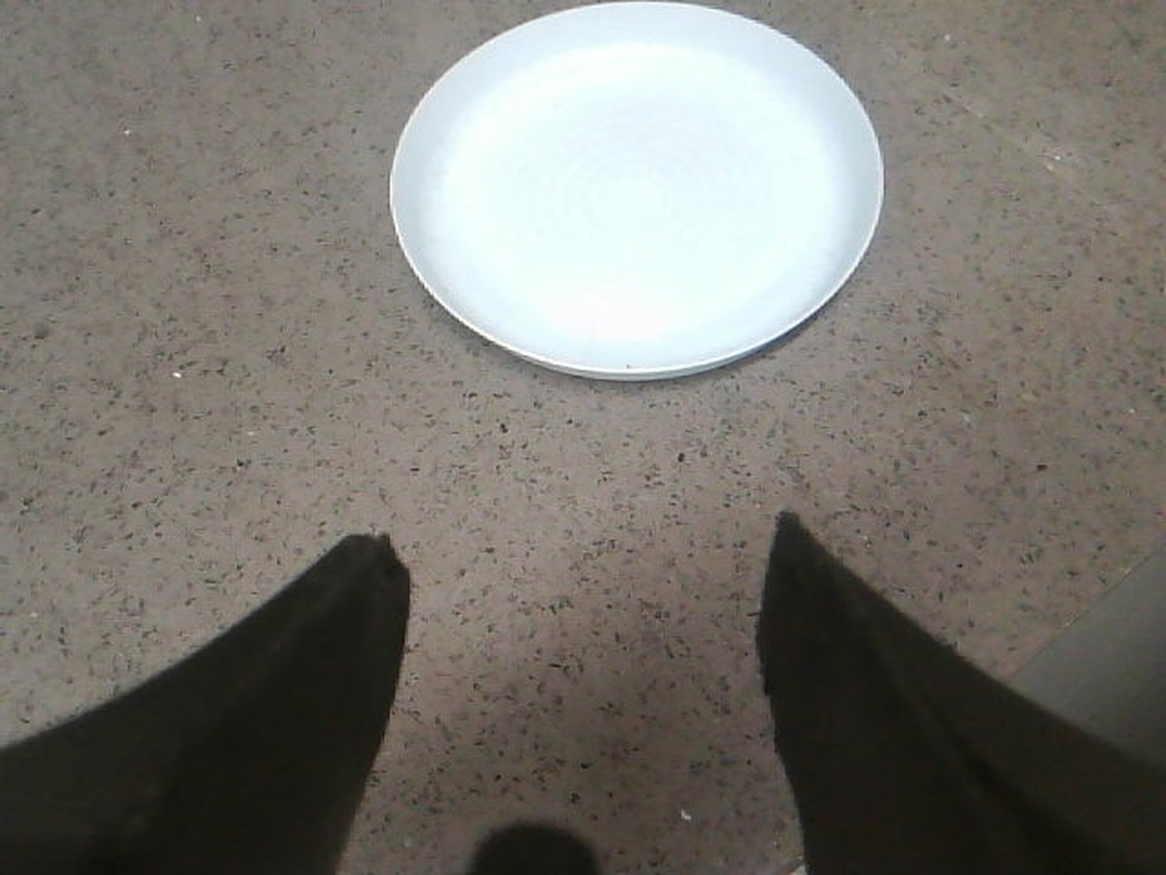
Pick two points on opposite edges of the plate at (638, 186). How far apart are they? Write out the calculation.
True size ≈ 18.2 cm
Opposite edges: (390, 190), (880, 190)
Size in the image = 880 - 390 = 490 px
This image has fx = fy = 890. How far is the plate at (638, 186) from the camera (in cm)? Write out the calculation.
Depth = focal length * true size / size in the image = 890 * 18.2 / 490 = 33.1 cm
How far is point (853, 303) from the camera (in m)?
0.326
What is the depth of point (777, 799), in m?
0.247
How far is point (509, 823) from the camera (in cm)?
24.8
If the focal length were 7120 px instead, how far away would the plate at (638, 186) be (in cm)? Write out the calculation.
Depth = focal length * true size / size in the image = 7120 * 18.2 / 490 = 264.5 cm
